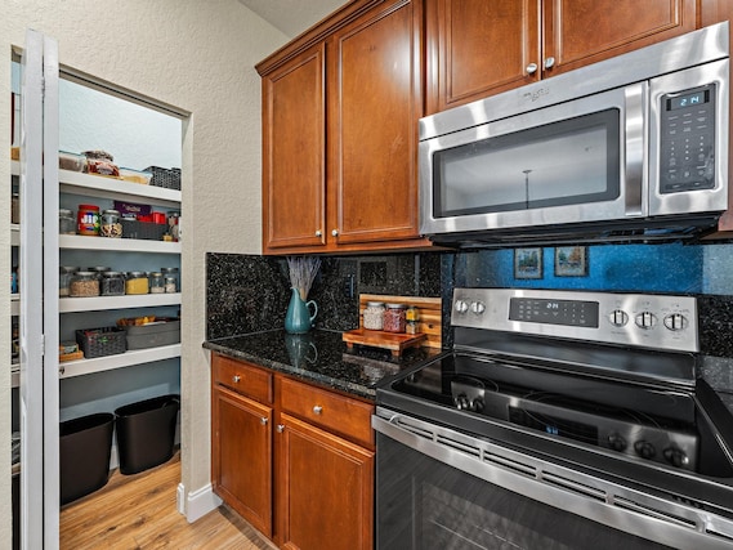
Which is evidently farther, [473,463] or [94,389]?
[94,389]

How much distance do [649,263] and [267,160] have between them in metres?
1.83

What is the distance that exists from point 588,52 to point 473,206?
521 mm

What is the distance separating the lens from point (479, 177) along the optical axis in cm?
114

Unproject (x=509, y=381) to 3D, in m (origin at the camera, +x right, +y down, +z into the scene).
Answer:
(0.47, 0.35, 1.15)

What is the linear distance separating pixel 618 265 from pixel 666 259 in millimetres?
125

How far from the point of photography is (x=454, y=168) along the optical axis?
1199 millimetres

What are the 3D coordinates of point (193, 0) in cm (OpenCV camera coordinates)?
(-85, -136, 172)

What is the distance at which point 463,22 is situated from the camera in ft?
4.06

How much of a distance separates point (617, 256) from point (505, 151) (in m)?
0.55

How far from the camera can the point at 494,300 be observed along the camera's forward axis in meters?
1.36

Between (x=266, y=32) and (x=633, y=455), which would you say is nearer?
(x=633, y=455)

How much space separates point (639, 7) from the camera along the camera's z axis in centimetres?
93

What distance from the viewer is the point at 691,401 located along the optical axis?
960 millimetres

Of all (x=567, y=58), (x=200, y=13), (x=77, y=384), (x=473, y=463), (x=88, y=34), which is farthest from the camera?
(x=77, y=384)

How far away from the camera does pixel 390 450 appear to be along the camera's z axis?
1.03 metres

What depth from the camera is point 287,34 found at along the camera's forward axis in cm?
216

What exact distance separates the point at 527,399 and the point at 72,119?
2.81 m

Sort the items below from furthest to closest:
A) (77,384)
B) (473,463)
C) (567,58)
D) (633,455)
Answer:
(77,384)
(567,58)
(473,463)
(633,455)

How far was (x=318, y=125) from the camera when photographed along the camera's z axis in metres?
1.70

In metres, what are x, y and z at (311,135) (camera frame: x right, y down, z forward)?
(-0.28, -0.70, 1.74)

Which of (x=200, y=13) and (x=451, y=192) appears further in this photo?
(x=200, y=13)

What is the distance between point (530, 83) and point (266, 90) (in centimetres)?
149
